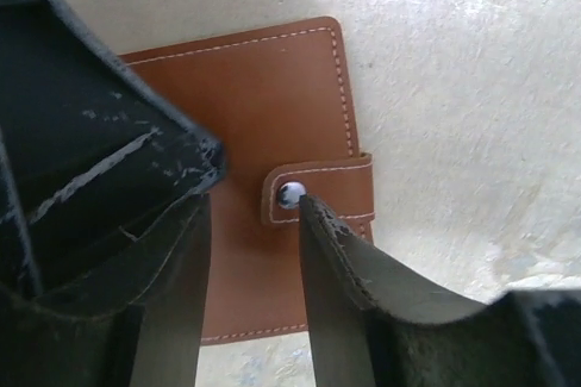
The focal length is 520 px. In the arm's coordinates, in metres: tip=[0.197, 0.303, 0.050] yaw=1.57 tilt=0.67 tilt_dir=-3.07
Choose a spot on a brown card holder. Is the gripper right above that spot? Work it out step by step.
Brown card holder: pixel (255, 81)
Spot straight below the gripper: (257, 192)
Gap right in the picture ≈ -0.001 m
Gap up in the picture ≈ 0.036 m
Picture right, in the arm's axes = (cos(yaw), sin(yaw)) = (cos(1.57), sin(1.57)) = (0.001, 1.000)
Picture up, in the arm's axes = (-sin(yaw), cos(yaw)) = (-1.000, 0.001)
Move = gap right × picture right + gap up × picture up = -0.001 × (0.001, 1.000) + 0.036 × (-1.000, 0.001) = (-0.036, -0.001) m
New position = tip + move = (0.197, 0.303) + (-0.036, -0.001) = (0.161, 0.302) m
Length of the move = √((-0.036)² + (-0.001)²) = 0.036 m
Lined up (within 0.02 m)? 0.036 ≥ 0.02, so no
